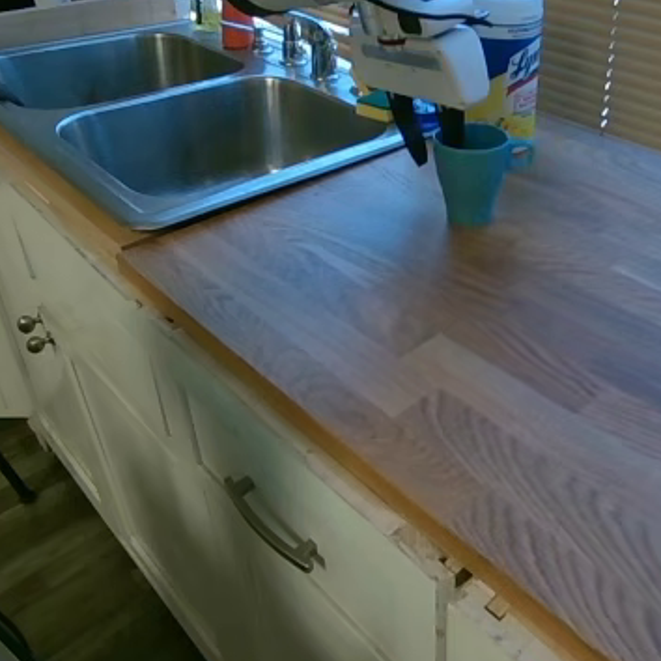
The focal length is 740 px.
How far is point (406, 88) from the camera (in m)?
0.799
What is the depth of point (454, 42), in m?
0.705
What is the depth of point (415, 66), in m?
0.764
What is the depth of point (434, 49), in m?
0.709
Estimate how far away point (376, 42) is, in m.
0.799
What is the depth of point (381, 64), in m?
0.813
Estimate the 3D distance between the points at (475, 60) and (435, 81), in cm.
5.1
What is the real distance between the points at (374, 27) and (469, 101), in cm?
12.3
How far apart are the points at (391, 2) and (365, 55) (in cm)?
12.6
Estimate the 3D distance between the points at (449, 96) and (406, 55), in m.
0.072
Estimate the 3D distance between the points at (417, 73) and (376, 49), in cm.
7.4
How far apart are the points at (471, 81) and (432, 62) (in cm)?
5.0
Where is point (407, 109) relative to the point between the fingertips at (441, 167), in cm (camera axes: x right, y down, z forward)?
-3.8, -6.4, -1.6
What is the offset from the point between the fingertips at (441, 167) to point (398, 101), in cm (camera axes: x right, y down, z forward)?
-4.9, -7.2, -2.1
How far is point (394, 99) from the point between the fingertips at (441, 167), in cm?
9.3
